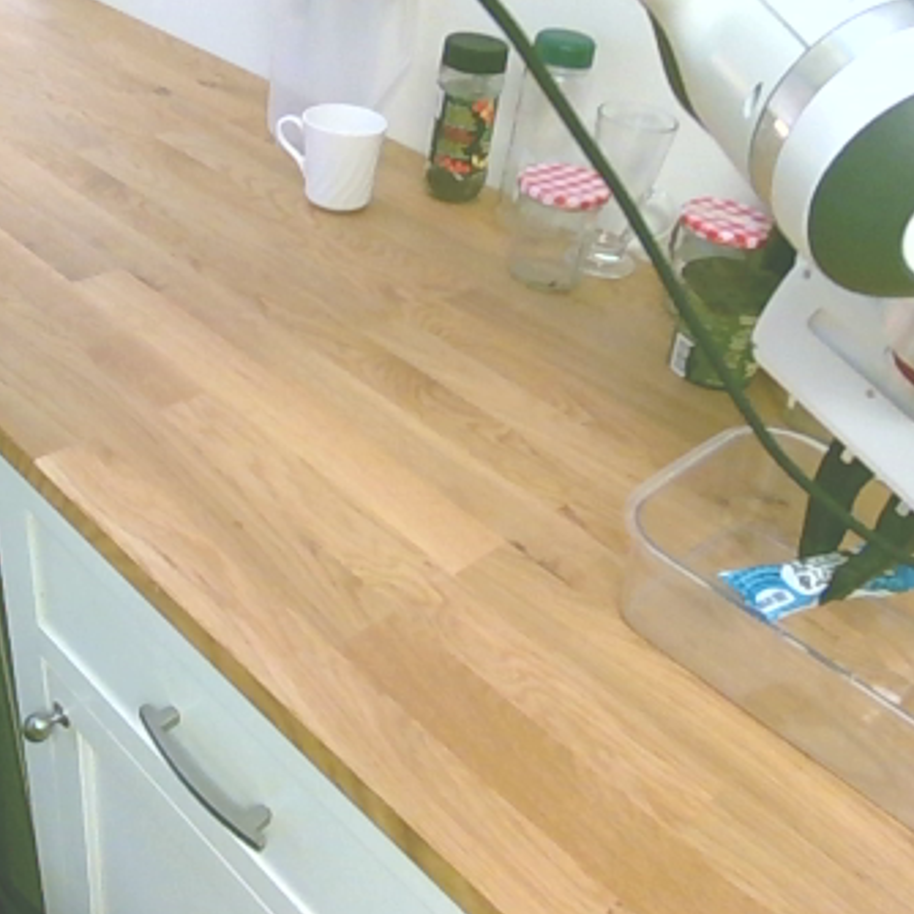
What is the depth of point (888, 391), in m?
0.50
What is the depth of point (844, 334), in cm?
51.4
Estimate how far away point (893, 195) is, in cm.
34.0
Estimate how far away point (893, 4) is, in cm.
35.5
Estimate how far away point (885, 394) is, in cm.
49.7
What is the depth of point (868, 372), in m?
0.50
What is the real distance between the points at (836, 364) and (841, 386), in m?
0.01
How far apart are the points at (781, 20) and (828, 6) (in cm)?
1.7
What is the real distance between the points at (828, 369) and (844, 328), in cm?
2.2
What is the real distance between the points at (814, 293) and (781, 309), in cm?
2.3
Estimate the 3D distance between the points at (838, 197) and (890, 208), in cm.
1.6
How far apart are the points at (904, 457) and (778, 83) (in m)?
0.21
